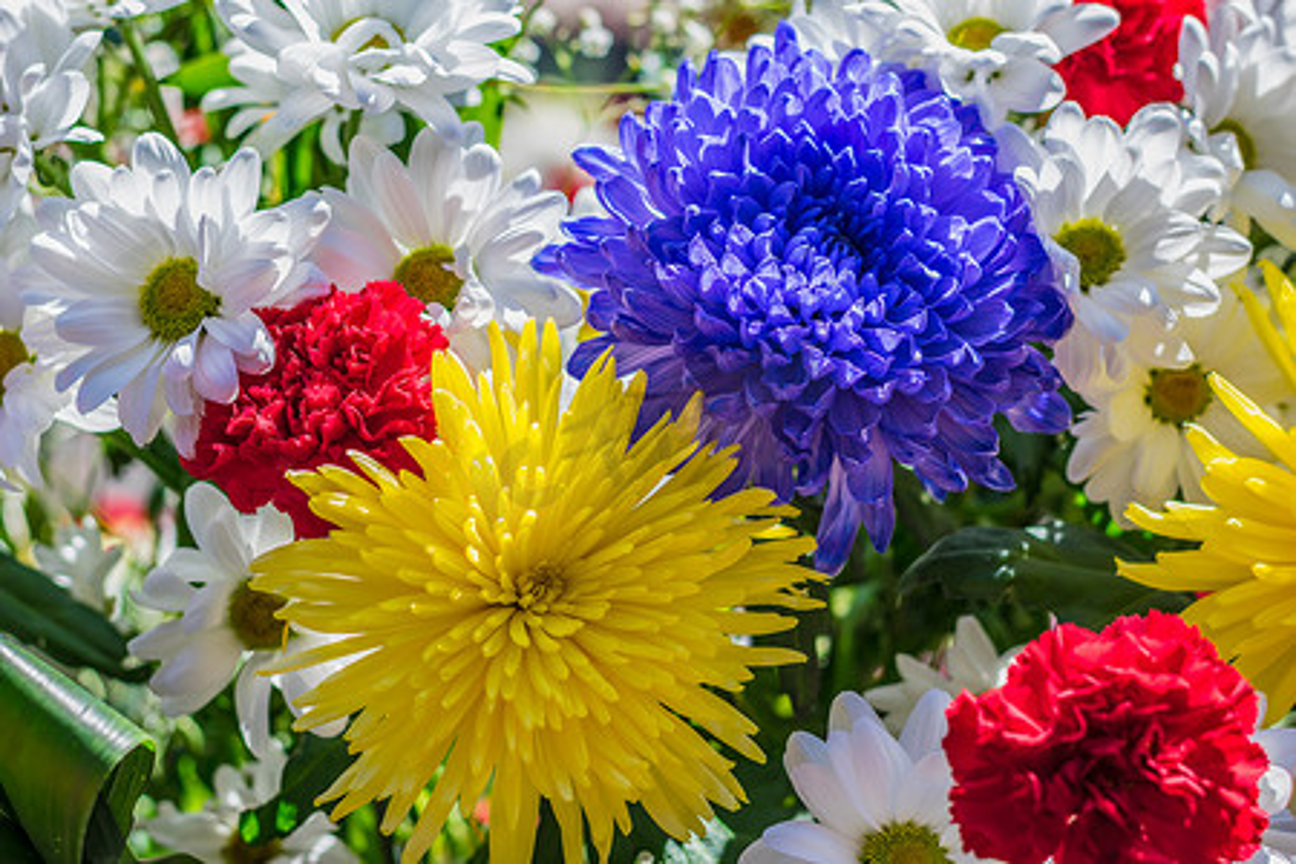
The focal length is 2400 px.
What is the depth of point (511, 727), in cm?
49.2
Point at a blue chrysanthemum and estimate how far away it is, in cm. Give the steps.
Position in the image: (825, 280)
Opposite edges: (629, 119), (1055, 430)
Apparent span = sqrt((1055 - 629)^2 + (430 - 119)^2) = 527 px
Actual span: about 10.8 cm
Depth = focal length * actual span / apparent span = 2400 * 10.8 / 527 = 49.2 cm
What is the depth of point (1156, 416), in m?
0.581
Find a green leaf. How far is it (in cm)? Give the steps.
Position in the image: (1041, 571)
Opposite edges: (914, 563), (1190, 597)
Apparent span = sqrt((1190 - 914)^2 + (597 - 563)^2) = 278 px
Actual span: about 6.5 cm
Depth = focal length * actual span / apparent span = 2400 * 6.5 / 278 = 56.1 cm
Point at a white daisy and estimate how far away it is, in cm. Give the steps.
Position in the image: (168, 280)
Opposite edges: (87, 410), (240, 151)
Apparent span = sqrt((240 - 87)^2 + (410 - 151)^2) = 301 px
Actual span: about 6.4 cm
Depth = focal length * actual span / apparent span = 2400 * 6.4 / 301 = 51.0 cm
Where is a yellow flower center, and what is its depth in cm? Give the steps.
Position in the image: (174, 300)
Opposite edges: (165, 341), (185, 260)
Apparent span = sqrt((185 - 165)^2 + (341 - 260)^2) = 83 px
Actual span: about 1.8 cm
Depth = focal length * actual span / apparent span = 2400 * 1.8 / 83 = 52.0 cm
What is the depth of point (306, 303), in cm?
50.9
